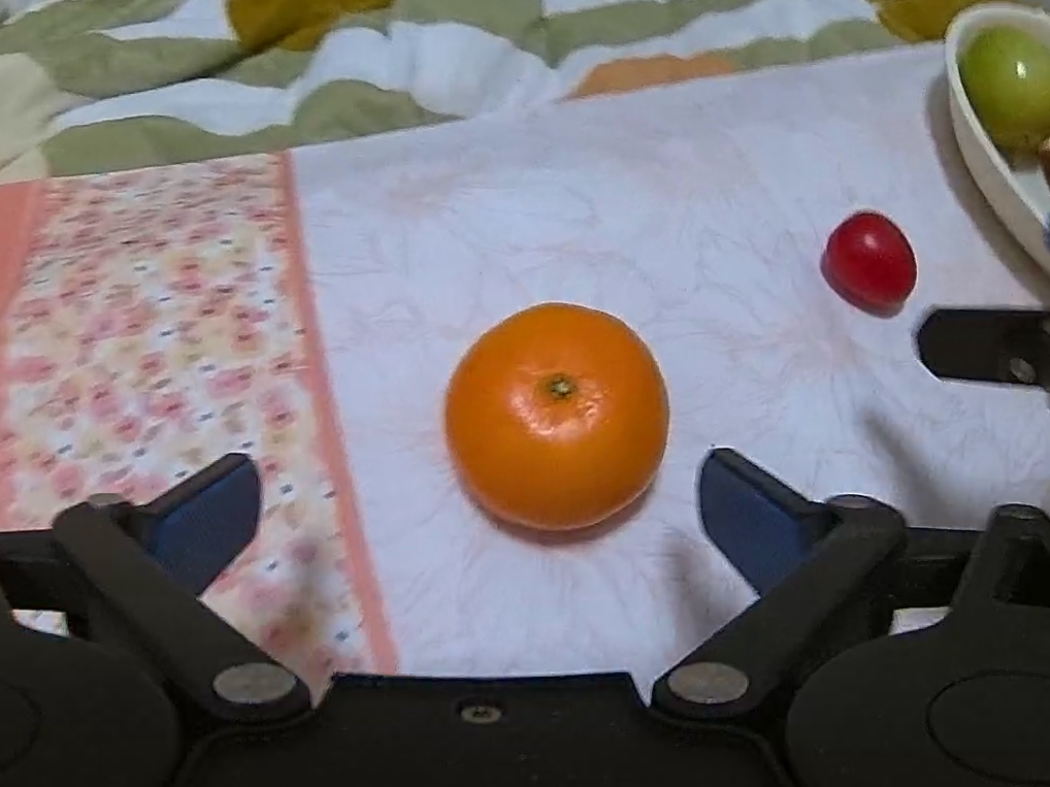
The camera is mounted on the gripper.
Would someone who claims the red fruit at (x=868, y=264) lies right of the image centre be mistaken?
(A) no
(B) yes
(A) no

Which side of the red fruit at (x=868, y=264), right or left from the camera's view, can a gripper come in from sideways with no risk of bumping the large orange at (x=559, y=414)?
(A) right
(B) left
(A) right

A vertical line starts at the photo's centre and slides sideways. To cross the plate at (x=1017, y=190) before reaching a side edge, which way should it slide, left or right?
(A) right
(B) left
(A) right

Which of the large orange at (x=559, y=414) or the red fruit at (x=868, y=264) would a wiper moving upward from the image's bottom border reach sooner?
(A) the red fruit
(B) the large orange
(B) the large orange

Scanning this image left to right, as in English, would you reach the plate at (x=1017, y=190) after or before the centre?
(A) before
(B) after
(B) after

